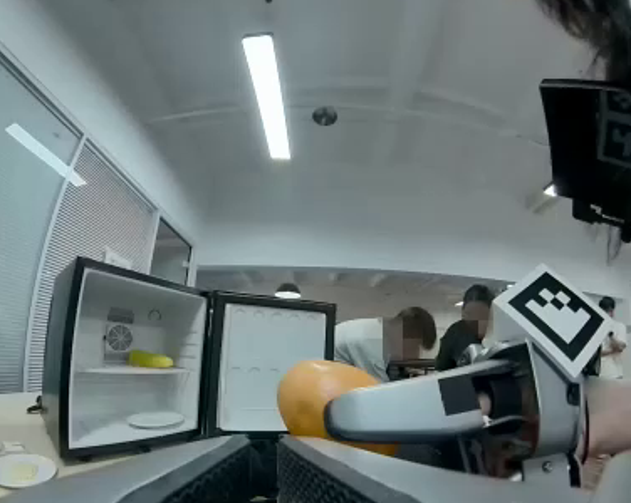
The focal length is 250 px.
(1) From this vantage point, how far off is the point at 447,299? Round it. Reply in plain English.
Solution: From the viewpoint of this photo, the point at 447,299 is 14ft away.
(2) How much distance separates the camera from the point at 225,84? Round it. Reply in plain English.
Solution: The depth of the point at 225,84 is 8ft.
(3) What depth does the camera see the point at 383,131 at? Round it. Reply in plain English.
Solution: In this image, the depth of the point at 383,131 is roughly 10ft.
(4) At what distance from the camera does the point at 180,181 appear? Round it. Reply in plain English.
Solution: From the viewpoint of this photo, the point at 180,181 is 9ft away.
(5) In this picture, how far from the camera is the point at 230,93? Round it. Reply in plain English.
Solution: The point at 230,93 is at a depth of 8ft.
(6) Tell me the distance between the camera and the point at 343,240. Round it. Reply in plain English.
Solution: The distance from the camera to the point at 343,240 comes out to 10ft.
